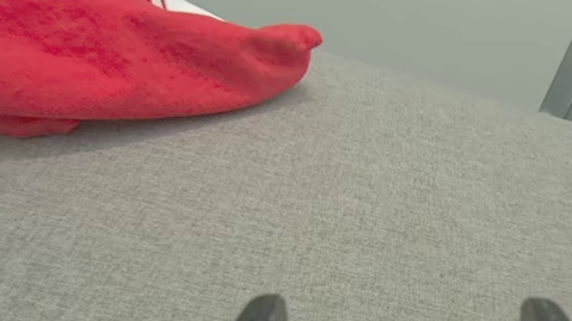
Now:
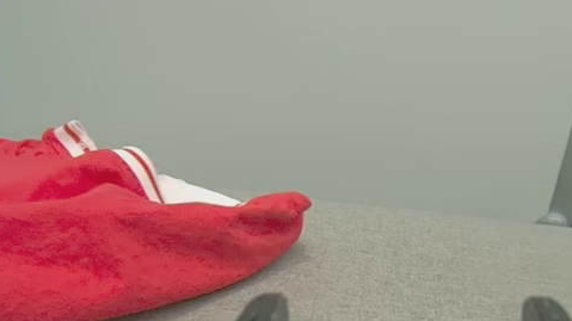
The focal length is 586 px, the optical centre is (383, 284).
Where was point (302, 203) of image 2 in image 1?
[313, 39]
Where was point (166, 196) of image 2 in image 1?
[171, 7]
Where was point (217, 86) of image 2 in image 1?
out of view
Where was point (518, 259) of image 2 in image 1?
[514, 135]
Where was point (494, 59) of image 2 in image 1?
out of view
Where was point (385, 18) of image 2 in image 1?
out of view
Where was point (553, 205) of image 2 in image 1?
[545, 105]
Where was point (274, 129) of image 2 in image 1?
out of view
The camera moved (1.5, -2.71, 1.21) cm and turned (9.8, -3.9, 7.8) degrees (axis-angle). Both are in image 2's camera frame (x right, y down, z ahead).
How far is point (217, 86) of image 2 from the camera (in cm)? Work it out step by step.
Same point in image 1: out of view, so can't triangulate
Estimated depth ~ 66.6 cm
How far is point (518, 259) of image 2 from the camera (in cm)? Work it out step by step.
Same point in image 1: (514, 135)
Lens distortion: small
Without the rotation = (514, 135) rotated by (-9.8, 3.9, -7.8) degrees = (537, 218)
Disparity in y = 218 - 259 = -41 px
Pixels from centre = 218 - 284 = -66 px
Depth = (focal length * move down - pixels from centre * move ahead) / disparity = (586 * (-2.71) - (-66) * 1.21) / (-41) = (-1588.06 - (-79.86)) / (-41) = -1508.2 / (-41) = 36.8 cm
